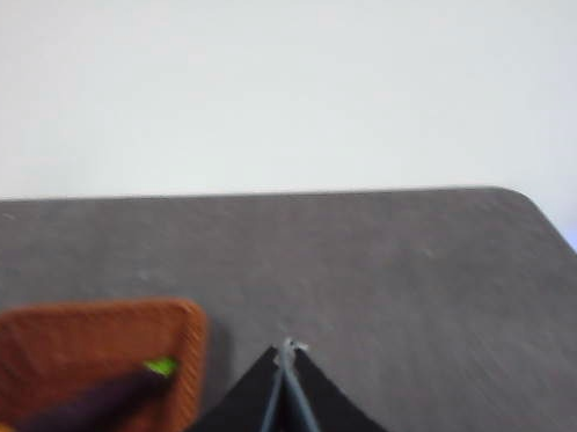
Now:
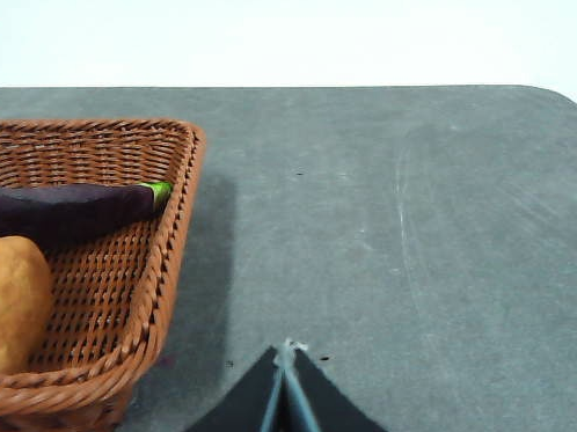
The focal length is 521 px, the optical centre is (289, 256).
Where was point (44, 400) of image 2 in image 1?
out of view
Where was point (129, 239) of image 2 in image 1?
[143, 424]
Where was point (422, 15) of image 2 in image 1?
[401, 135]
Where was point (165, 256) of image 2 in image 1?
out of view
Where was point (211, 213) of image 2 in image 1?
[212, 376]
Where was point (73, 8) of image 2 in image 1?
[83, 137]
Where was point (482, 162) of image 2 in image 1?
[449, 302]
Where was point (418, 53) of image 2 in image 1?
[399, 165]
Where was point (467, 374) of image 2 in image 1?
out of view
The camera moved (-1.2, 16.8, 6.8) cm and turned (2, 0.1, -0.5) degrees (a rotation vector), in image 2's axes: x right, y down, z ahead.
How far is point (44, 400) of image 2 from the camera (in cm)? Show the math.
In image 1: out of view, so can't triangulate
Depth by eye ≈ 19.9 cm
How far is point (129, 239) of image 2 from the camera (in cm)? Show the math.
In image 1: (143, 424)
Lens distortion: small
With the camera's turn undone = (143, 424) rotated by (-2, -0.1, 0.5) degrees = (139, 443)
Disparity in y = 443 - 239 = 204 px
Pixels from centre = 443 - 256 = 187 px
Depth = (focal length · move down - pixels from centre · move ahead) / disparity = (521 · 16.8 - 187 · 6.8) / 204 = (8752.8 - 1271.6) / 204 = 7481.2 / 204 = 36.7 cm
